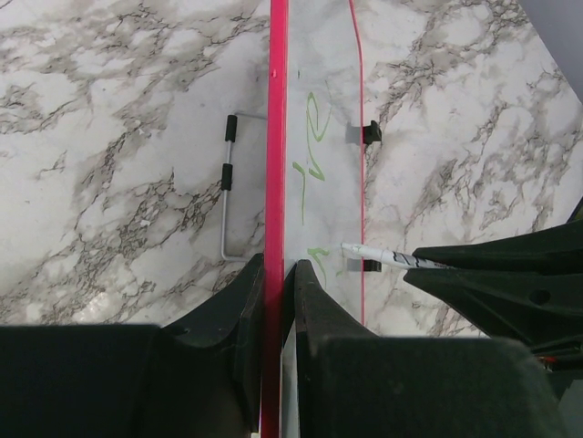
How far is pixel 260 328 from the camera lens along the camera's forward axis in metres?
0.112

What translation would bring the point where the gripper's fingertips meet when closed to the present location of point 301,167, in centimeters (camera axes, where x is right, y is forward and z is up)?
(0.9, 0.1, 4.2)

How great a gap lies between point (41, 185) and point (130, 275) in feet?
0.347

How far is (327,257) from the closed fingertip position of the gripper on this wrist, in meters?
0.058

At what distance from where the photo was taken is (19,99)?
0.986 ft

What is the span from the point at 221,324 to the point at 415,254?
0.182 meters

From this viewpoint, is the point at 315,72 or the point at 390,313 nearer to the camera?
the point at 315,72

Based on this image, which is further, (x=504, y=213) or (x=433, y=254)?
(x=504, y=213)

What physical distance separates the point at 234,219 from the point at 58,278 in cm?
16.0

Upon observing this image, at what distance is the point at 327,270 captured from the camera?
0.201 m

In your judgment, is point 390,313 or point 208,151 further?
point 390,313

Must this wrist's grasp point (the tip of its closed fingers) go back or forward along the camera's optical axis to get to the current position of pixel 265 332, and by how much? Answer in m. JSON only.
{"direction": "back", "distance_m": 0.036}

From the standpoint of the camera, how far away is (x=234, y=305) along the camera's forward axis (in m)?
0.092

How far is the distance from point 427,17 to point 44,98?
1.546 feet

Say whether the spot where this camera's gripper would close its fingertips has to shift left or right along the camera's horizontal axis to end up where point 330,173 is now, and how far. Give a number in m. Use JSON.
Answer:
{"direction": "right", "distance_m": 0.028}

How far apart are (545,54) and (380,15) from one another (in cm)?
31.8

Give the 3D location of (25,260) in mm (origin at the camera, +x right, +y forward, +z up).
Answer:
(-222, 291, -31)

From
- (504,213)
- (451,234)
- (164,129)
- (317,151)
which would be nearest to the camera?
(317,151)

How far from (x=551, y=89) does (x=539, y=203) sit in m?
0.193

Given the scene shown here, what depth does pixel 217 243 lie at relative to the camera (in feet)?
1.149

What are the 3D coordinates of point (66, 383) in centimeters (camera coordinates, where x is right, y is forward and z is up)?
(-2.0, 3.0, -1.4)

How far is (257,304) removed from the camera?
101 millimetres

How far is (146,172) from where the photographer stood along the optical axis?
33.2 cm

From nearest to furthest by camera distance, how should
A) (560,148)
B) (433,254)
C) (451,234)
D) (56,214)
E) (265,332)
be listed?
(265,332)
(433,254)
(56,214)
(451,234)
(560,148)

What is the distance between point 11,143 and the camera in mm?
295

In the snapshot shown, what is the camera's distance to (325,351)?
0.109 feet

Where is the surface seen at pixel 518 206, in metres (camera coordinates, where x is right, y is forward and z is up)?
(0.327, 0.514, 0.024)
